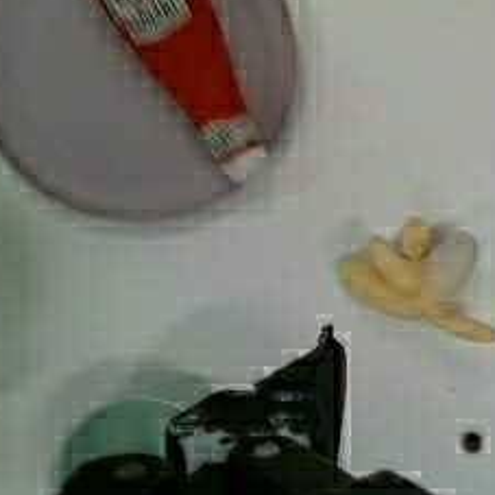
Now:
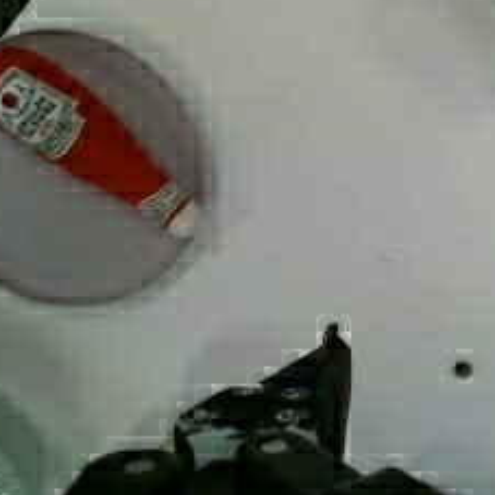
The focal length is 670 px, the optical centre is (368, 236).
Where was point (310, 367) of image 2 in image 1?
on the gripper
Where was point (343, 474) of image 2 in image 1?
on the gripper
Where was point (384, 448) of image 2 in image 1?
hidden
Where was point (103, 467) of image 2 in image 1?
on the gripper
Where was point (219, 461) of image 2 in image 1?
on the gripper
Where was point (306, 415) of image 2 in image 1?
on the gripper
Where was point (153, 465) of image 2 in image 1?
on the gripper
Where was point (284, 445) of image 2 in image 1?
on the gripper
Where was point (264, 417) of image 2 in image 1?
on the gripper
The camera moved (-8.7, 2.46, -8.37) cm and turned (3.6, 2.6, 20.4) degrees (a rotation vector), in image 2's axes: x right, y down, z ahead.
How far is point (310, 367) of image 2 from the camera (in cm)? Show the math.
In image 1: it moves with the camera, so can't triangulate
Estimated depth ≈ 13.7 cm
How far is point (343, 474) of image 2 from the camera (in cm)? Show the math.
In image 1: it moves with the camera, so can't triangulate
Estimated depth ≈ 9.1 cm
